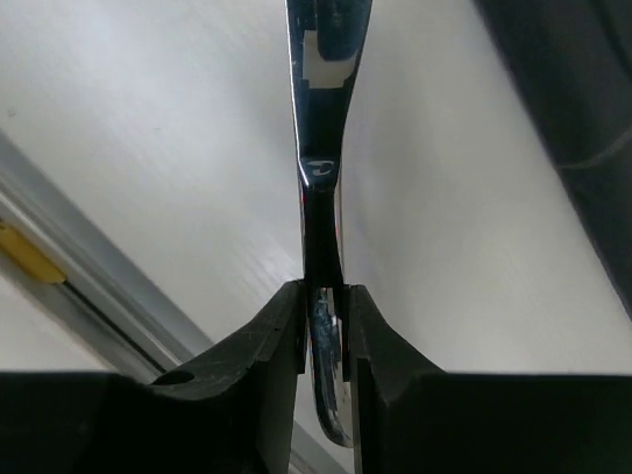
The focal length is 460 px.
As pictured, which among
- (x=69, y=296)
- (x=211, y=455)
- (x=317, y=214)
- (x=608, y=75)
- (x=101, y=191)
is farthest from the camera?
(x=69, y=296)

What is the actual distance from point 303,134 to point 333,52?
0.068ft

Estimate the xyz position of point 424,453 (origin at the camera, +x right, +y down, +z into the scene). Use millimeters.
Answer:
(7, 14, 30)

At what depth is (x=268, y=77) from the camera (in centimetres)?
17.8

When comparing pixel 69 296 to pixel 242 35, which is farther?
pixel 69 296

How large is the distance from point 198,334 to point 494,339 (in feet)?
0.484

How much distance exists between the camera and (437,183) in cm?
19.4

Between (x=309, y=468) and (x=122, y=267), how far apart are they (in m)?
0.156

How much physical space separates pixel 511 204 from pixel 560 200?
0.071 feet

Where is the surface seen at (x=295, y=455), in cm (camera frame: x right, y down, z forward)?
(-1.2, 12.5, 26.0)

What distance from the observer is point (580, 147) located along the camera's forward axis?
0.580 feet

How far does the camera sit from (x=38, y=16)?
6.79 inches

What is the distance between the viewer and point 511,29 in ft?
0.534

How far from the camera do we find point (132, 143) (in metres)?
0.190

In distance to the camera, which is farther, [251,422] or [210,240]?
[210,240]

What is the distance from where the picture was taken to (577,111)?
171 millimetres

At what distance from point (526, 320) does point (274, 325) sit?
0.538 ft

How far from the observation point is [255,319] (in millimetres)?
112

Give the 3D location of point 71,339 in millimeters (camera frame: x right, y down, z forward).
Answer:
(-115, 48, 221)

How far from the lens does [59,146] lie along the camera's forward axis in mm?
191

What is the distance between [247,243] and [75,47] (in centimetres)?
10.1

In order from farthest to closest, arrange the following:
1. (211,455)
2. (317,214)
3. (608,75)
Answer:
(608,75)
(317,214)
(211,455)

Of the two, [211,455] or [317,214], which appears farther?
[317,214]
